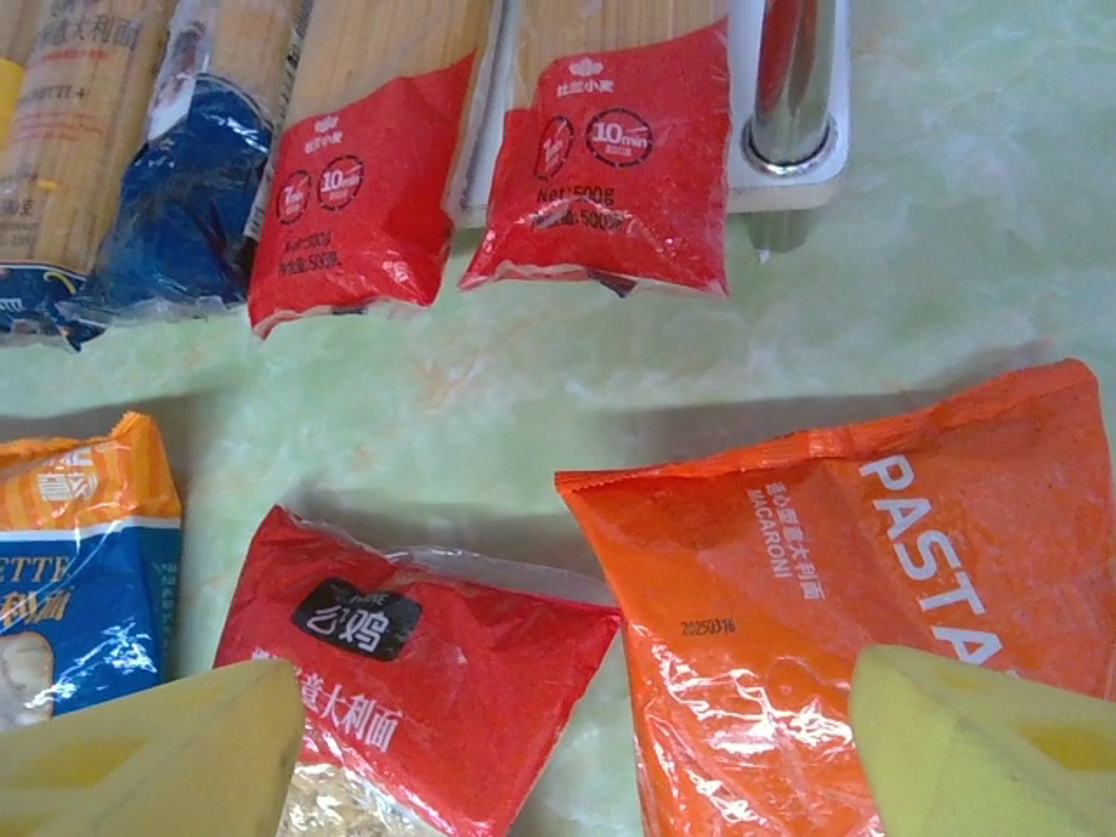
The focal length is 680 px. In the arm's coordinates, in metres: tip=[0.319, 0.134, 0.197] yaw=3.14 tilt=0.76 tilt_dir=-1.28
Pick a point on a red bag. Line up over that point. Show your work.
Red bag: at (419, 663)
Where the gripper would land: (684, 648)
Offset right in the image ≈ -0.092 m
Offset up in the image ≈ -0.004 m
Image right, in the arm's axes = (cos(yaw), sin(yaw)) = (cos(3.14), sin(3.14)) = (-1.000, 0.002)
Image up, in the arm's axes = (-sin(yaw), cos(yaw)) = (-0.002, -1.000)
Move = offset right × image right + offset up × image up = -0.092 × (-1.000, 0.002) + (-0.004) × (-0.002, -1.000) = (0.092, 0.004) m
Target = tip + move = (0.319, 0.134) + (0.092, 0.004) = (0.411, 0.138) m
Distance to move = √(0.092² + 0.004²) = 0.092 m
Lined up to begin with (within 0.02 m)? 0.092 ≥ 0.02, so no
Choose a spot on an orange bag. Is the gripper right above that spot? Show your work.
Orange bag: at (872, 541)
Where the gripper would land: (684, 648)
Offset right in the image ≈ 0.061 m
Offset up in the image ≈ 0.030 m
Image right, in the arm's axes = (cos(yaw), sin(yaw)) = (cos(3.14), sin(3.14)) = (-1.000, 0.002)
Image up, in the arm's axes = (-sin(yaw), cos(yaw)) = (-0.002, -1.000)
Move = offset right × image right + offset up × image up = 0.061 × (-1.000, 0.002) + 0.030 × (-0.002, -1.000) = (-0.061, -0.030) m
Target = tip + move = (0.319, 0.134) + (-0.061, -0.030) = (0.258, 0.104) m
Distance to move = √((-0.061)² + (-0.030)²) = 0.068 m
Lined up (within 0.02 m)? 0.068 ≥ 0.02, so no
